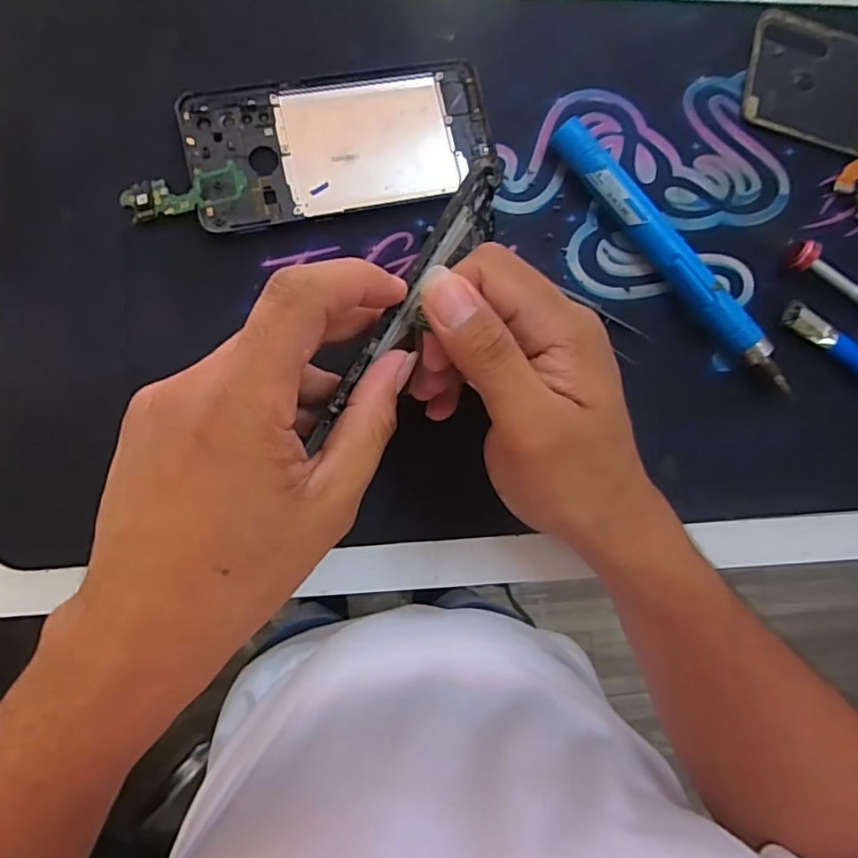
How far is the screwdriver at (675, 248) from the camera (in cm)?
31.1
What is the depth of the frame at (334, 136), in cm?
30.0
